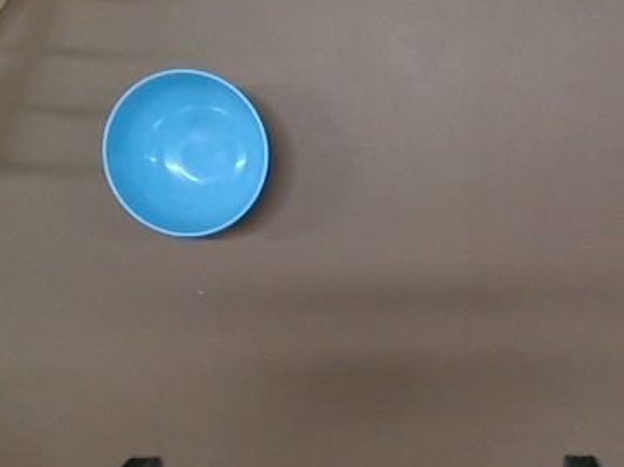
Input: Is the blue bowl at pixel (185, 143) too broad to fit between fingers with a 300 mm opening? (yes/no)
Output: no
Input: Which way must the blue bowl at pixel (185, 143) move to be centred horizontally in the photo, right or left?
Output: right
